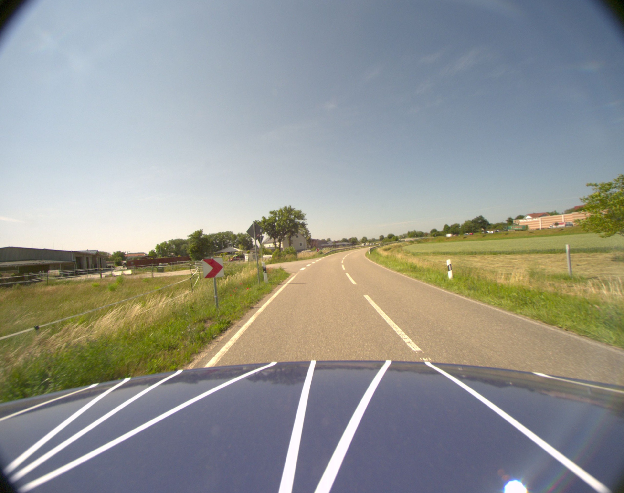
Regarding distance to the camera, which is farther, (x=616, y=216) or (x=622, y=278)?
(x=616, y=216)

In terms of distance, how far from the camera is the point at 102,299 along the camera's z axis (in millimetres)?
13686

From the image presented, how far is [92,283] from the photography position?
21.3 metres

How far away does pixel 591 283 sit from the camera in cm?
1070

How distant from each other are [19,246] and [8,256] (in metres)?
2.36

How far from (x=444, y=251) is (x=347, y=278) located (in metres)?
30.9

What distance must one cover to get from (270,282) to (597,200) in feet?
79.1

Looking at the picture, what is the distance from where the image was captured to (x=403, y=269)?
1359 cm

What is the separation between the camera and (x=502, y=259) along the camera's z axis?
24191 mm

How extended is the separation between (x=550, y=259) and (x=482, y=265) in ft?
22.8

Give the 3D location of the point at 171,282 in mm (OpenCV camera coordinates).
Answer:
(-11733, 2973, 18642)

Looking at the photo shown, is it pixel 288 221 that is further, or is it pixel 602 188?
pixel 288 221

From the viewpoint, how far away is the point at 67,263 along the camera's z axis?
48.3m

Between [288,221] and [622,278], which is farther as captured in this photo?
[288,221]

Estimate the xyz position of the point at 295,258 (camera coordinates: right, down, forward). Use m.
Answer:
(-2.17, 1.56, 30.15)

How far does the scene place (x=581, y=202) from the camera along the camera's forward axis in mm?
18392

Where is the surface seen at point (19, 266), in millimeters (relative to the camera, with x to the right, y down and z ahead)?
(-51234, 3414, 39438)

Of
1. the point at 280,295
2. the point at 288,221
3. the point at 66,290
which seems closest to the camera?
the point at 280,295

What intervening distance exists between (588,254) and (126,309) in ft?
124

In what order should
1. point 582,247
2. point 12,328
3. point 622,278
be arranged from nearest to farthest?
point 12,328
point 622,278
point 582,247

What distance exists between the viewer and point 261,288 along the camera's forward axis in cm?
913

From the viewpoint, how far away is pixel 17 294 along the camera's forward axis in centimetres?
2036

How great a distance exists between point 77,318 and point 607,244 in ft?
146
